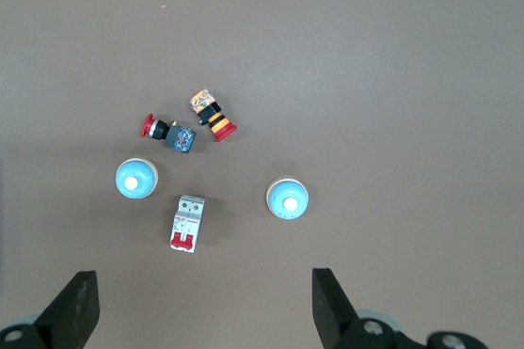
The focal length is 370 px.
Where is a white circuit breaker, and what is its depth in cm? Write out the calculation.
Pixel: (187, 217)
Edge pixels: (181, 249), (192, 196)
Size in the image = √((192 - 181)² + (249 - 196)²) = 54 px
Real size ≈ 7.9 cm
Distance = focal length × real size / size in the image = 370 × 7.9 / 54 = 54.1 cm
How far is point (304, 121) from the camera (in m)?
0.562
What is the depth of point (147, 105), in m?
0.564
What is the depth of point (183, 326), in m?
0.601
